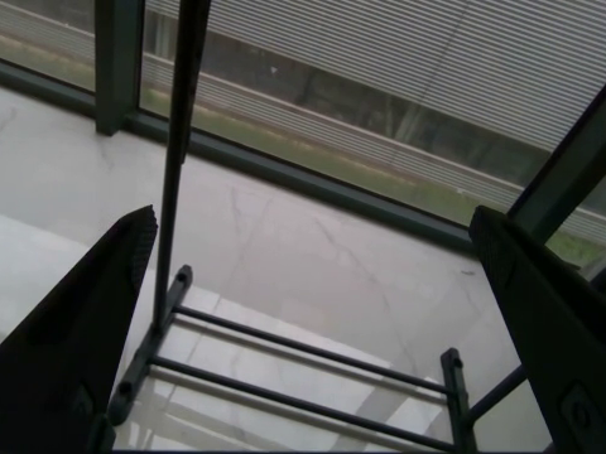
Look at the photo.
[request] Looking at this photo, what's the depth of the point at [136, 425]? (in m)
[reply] 0.722 m
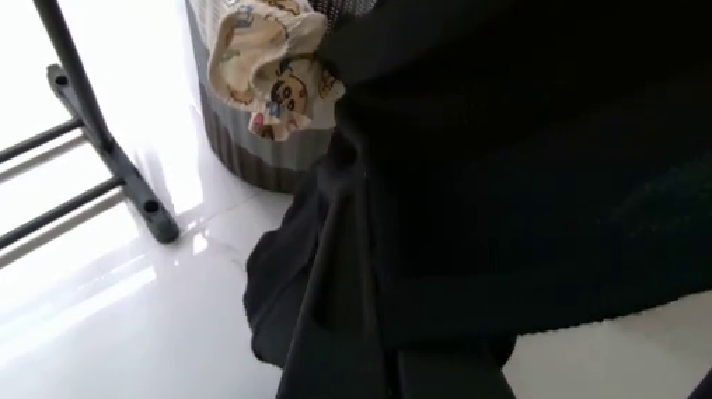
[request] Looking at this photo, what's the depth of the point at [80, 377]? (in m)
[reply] 0.609 m
